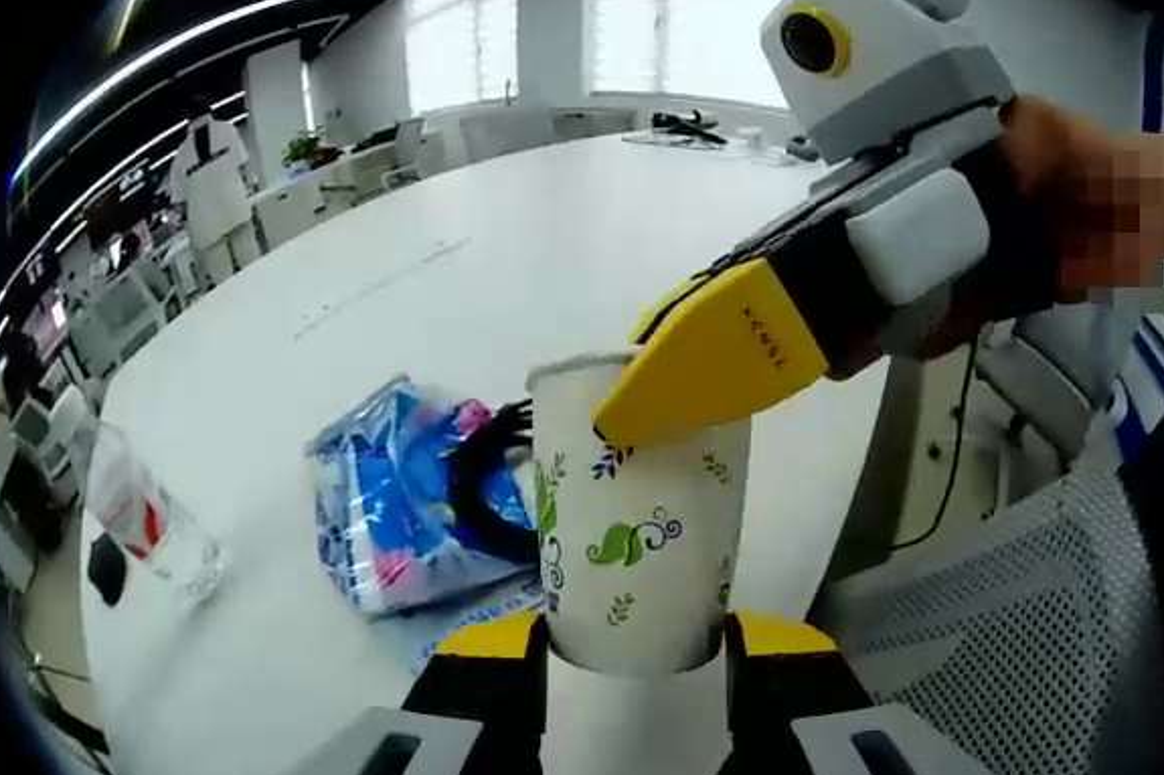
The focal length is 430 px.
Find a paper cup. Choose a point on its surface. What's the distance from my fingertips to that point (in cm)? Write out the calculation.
Where the fingertips would meet: pixel (627, 593), depth: about 12.4 cm
Paper cup: pixel (636, 527), depth: about 9.5 cm
Forward = object depth - fingertip depth = 9.5 - 12.4 = -2.9 cm
Right of the fingertips: about 0.3 cm
Down from the fingertips: about -2.8 cm
Total distance = sqrt(forward^2 + right^2 + down^2) = sqrt((-2.9)^2 + 0.3^2 + (-2.8)^2) = 4.0 cm
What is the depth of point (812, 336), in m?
0.073
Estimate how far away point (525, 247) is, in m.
0.521
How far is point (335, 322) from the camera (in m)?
0.405
